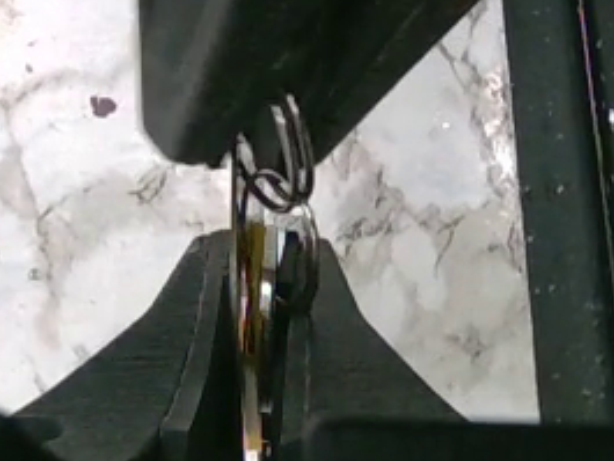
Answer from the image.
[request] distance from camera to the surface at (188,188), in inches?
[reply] 12.0 inches
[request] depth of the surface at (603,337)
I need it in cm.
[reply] 29.7 centimeters
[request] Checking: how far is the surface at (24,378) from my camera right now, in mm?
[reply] 296 millimeters
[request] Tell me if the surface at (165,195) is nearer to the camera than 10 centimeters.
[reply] no
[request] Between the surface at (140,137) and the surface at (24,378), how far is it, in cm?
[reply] 8.6 centimeters
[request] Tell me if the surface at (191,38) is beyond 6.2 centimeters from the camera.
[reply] yes
